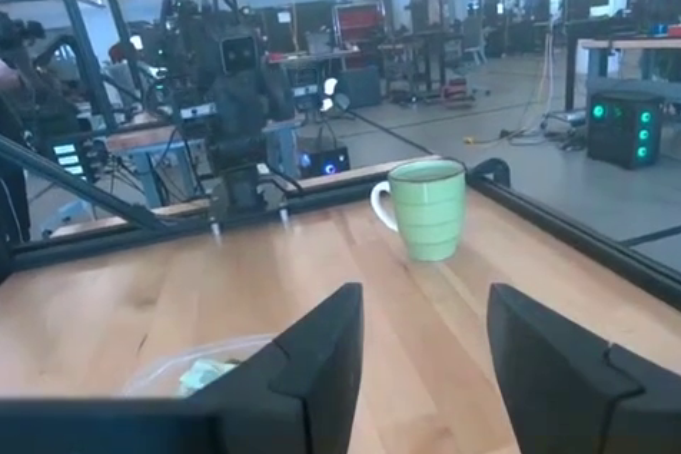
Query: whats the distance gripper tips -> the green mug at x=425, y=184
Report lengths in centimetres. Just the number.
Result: 40.0
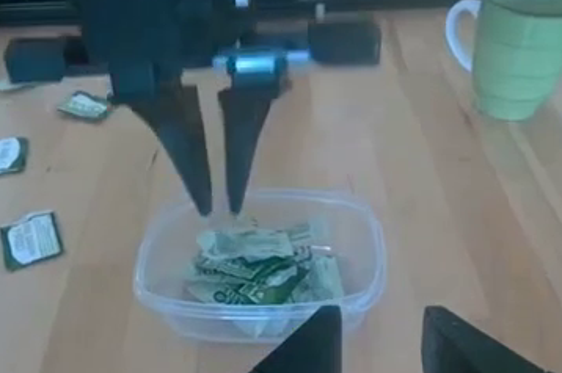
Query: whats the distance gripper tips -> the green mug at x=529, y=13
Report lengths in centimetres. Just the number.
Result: 39.3
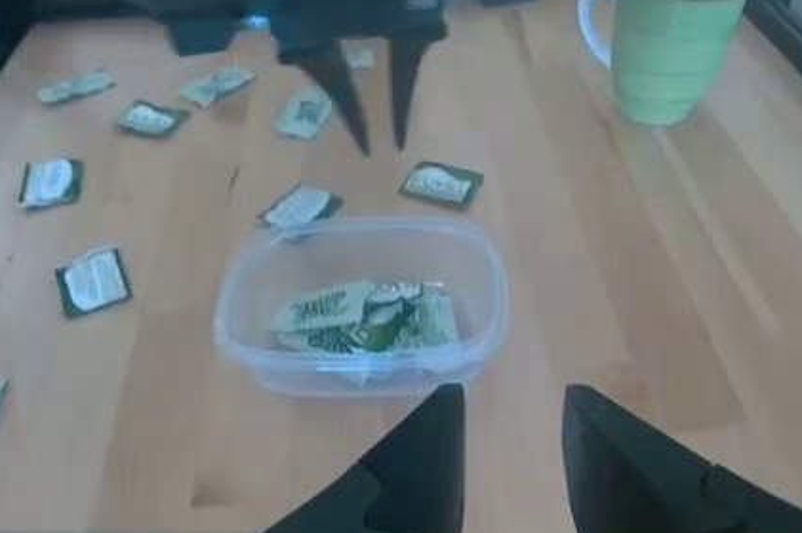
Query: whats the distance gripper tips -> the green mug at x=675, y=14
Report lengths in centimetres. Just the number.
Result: 40.0
